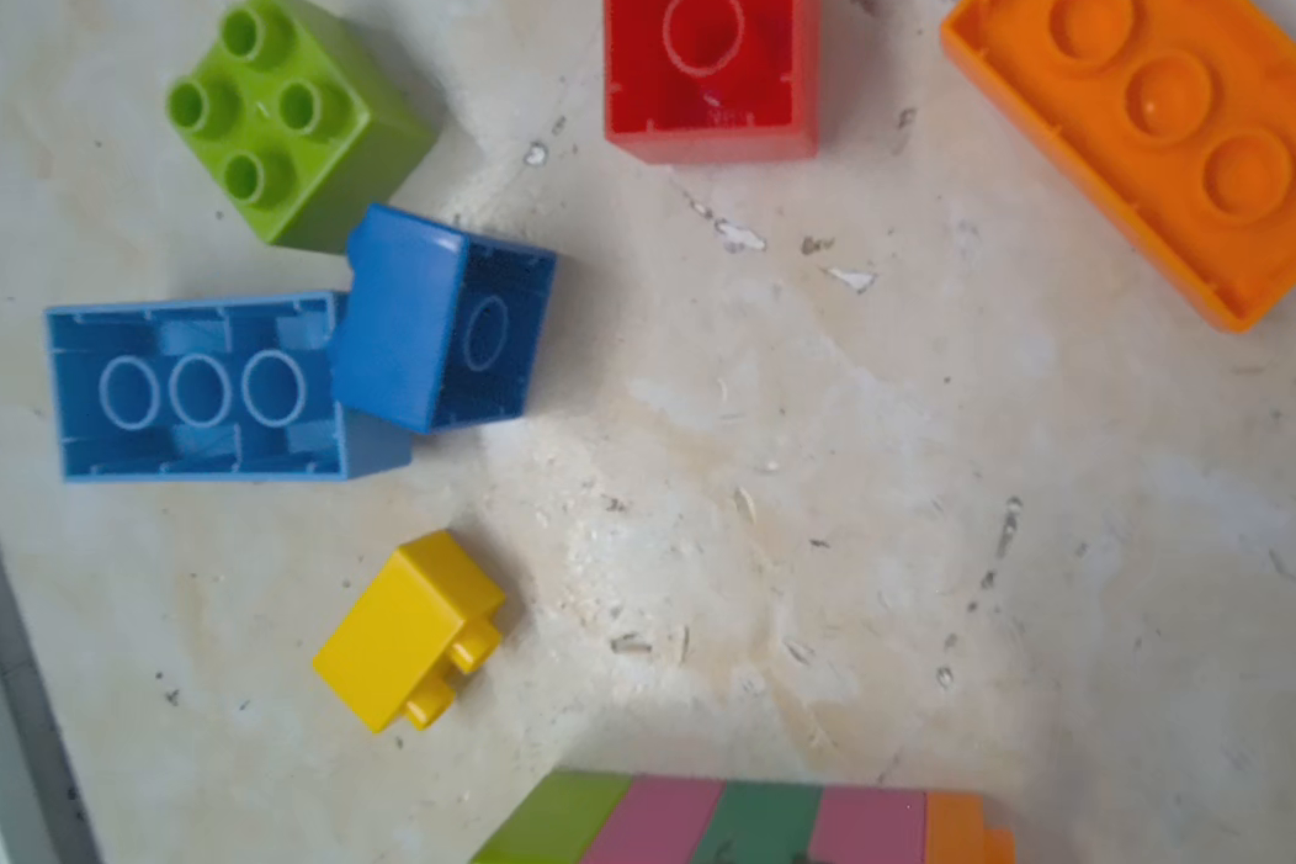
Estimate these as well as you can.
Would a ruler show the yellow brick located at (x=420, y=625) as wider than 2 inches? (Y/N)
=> N
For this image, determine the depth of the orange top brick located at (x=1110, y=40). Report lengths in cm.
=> 13.0 centimetres
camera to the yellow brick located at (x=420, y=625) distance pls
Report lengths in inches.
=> 6.2 inches
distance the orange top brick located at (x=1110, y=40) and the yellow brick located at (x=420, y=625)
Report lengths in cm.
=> 15.4 centimetres
